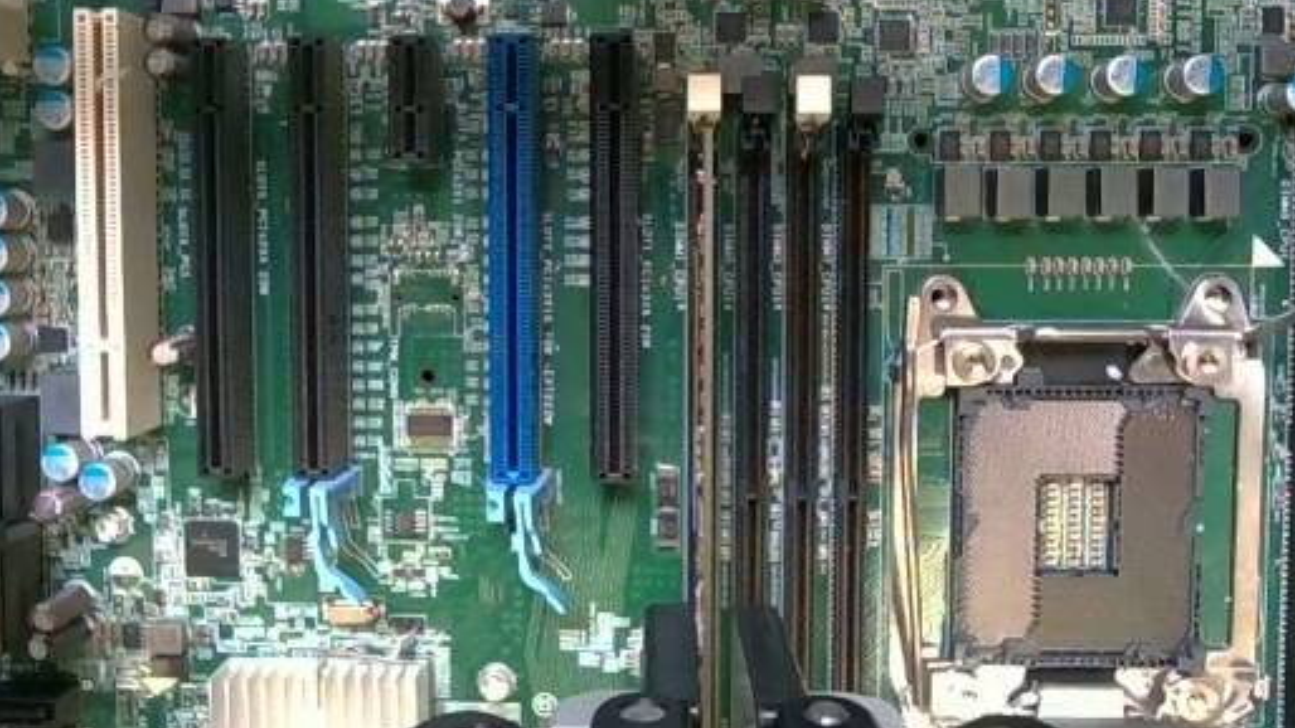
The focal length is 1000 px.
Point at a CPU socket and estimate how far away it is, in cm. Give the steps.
Pixel: (1079, 522)
Edge pixels: (1080, 323), (1080, 716)
Apparent span = 716 - 323 = 393 px
Physical span ≈ 8.2 cm
Distance = focal length × physical span / apparent span = 1000 × 8.2 / 393 = 20.9 cm
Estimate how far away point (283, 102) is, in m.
0.21
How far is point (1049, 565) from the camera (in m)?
0.21
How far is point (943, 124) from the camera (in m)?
0.20
